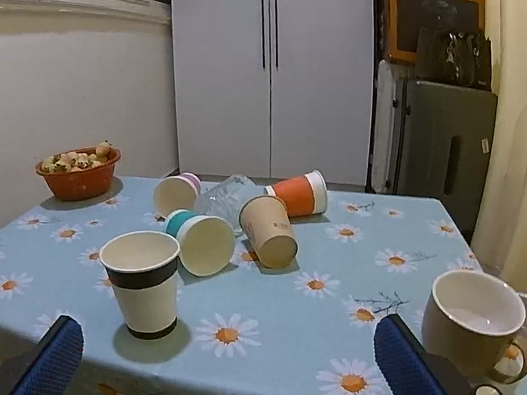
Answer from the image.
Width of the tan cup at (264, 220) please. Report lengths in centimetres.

5.6 centimetres

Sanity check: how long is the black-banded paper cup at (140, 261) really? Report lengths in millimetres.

105 millimetres

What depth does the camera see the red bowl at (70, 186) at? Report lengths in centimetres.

65.6 centimetres

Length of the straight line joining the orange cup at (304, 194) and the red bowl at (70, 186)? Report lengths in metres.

0.434 metres

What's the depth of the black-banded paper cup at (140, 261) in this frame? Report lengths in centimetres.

33.4 centimetres

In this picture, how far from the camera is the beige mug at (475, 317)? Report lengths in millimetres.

304 millimetres

